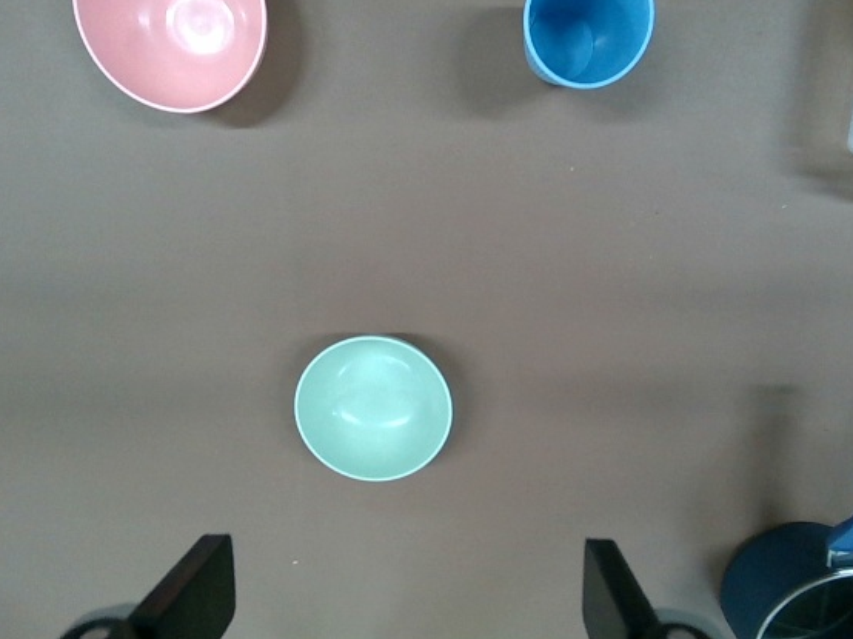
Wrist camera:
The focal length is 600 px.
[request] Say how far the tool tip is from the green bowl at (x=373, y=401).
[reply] 402 millimetres
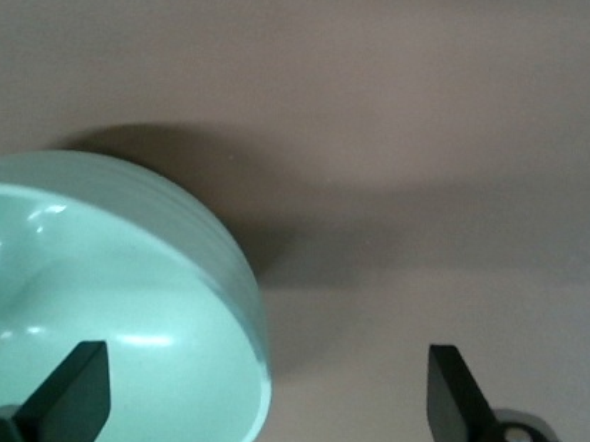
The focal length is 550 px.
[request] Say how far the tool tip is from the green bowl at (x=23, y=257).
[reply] 117 millimetres
